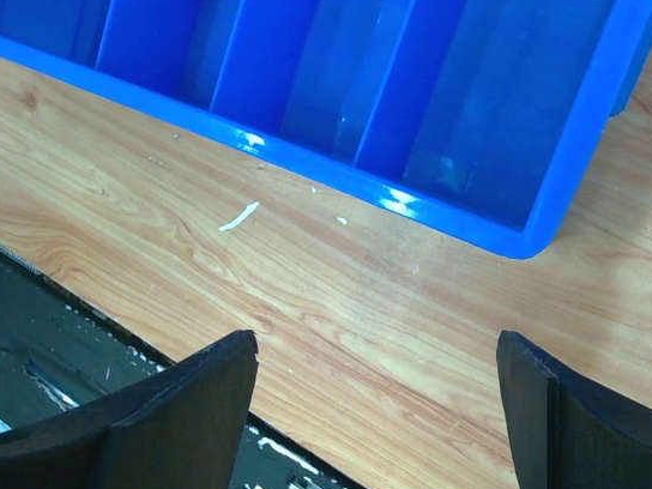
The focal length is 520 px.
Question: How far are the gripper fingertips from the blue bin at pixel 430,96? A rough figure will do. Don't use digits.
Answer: Seventeen centimetres.

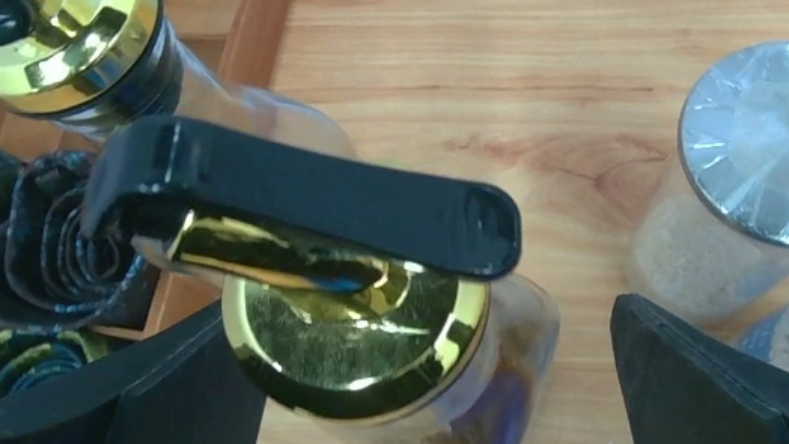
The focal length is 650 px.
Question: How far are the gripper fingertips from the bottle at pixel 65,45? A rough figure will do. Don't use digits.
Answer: Nine centimetres.

